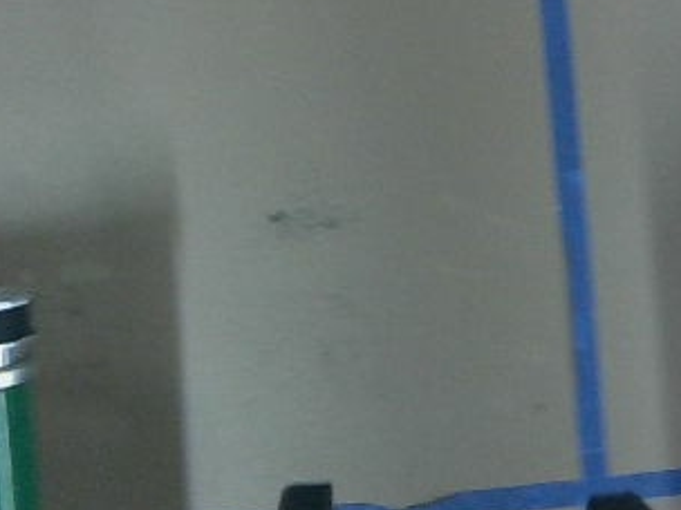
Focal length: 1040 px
Operator: What's the distance to the point at [202, 468] from the camera position? Measure in centimeters.
Robot: 39.7 cm
Operator: Give me the range from the camera to the point at [603, 197]. Measure in centimeters.
Robot: 36.8 cm
Operator: Tell me how far into the scene the point at [106, 305] sits, measured from the camera. Measure in centimeters.
Robot: 38.7 cm
